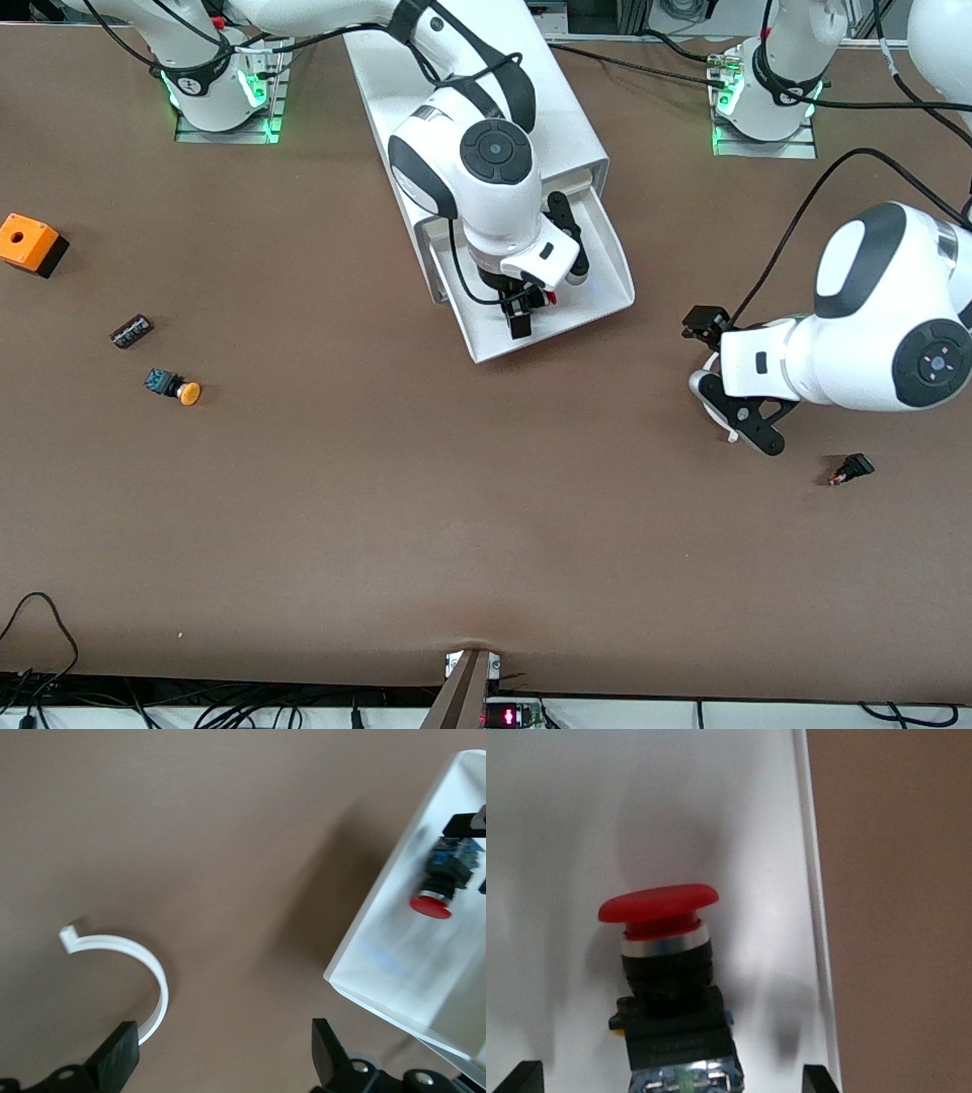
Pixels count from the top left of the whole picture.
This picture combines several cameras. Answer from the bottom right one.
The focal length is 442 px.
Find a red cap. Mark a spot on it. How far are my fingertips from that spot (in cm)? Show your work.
Where the fingertips would meet: pixel (677, 1075), depth: about 16.4 cm
Red cap: pixel (659, 906), depth: about 14.0 cm
Forward = object depth - fingertip depth = 14.0 - 16.4 = -2.4 cm
Right of the fingertips: about -0.4 cm
Down from the fingertips: about -6.3 cm
Total distance = sqrt(forward^2 + right^2 + down^2) = sqrt((-2.4)^2 + (-0.4)^2 + (-6.3)^2) = 6.8 cm
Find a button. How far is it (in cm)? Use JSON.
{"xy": [669, 1004], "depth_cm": 14.3}
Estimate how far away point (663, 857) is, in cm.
16.7
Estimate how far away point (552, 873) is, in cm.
16.5
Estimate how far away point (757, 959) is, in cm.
17.3
